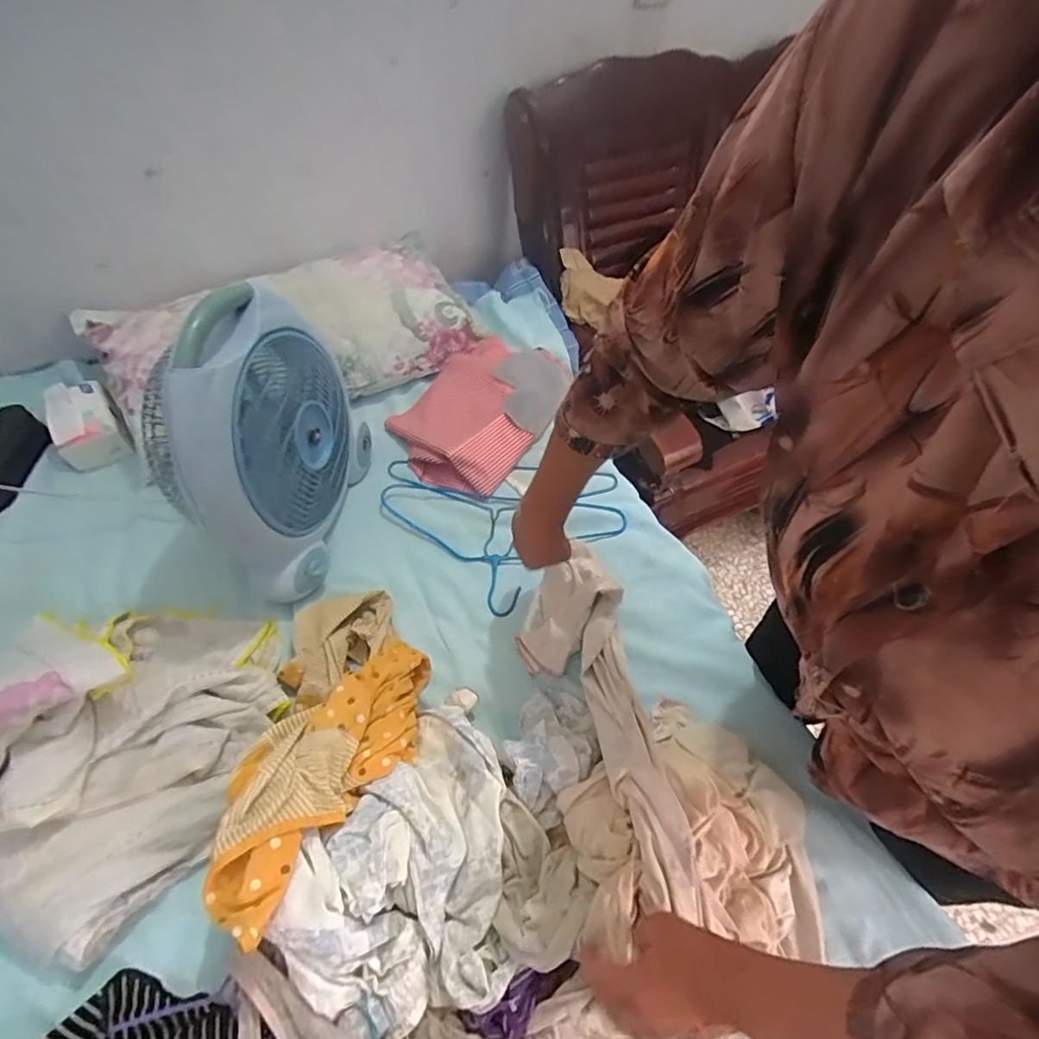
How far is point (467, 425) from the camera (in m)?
0.957
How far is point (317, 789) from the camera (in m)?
0.572
